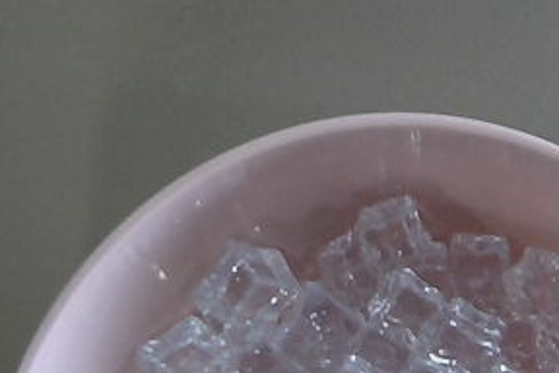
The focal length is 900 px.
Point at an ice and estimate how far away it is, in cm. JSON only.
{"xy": [243, 294], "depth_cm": 28.4}
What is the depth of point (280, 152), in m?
0.236
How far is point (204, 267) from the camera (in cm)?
28.2
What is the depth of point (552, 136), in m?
0.328
